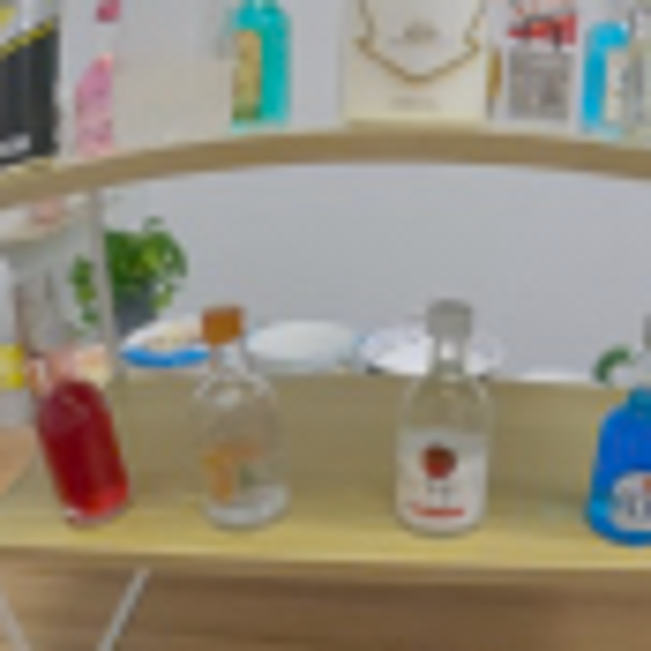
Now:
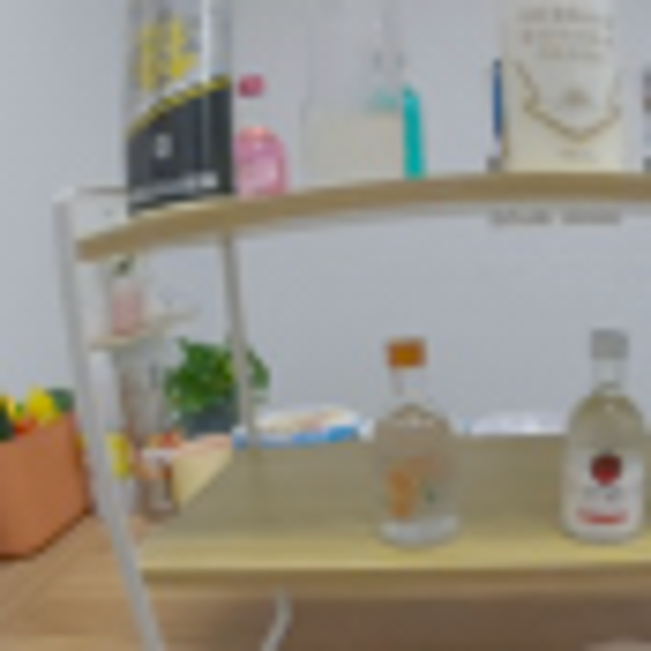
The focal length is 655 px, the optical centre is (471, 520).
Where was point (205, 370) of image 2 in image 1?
[122, 258]
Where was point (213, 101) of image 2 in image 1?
[34, 52]
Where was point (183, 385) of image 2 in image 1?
[98, 274]
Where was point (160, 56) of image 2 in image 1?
out of view
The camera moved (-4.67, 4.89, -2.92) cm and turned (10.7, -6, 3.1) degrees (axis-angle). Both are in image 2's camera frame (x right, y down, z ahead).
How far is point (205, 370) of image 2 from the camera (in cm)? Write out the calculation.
Same point in image 1: (122, 258)
Lens distortion: too large to triangulate
Depth ≈ 139.6 cm
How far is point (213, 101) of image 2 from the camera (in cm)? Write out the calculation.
Same point in image 1: (34, 52)
Lens distortion: too large to triangulate
Depth ≈ 23.5 cm
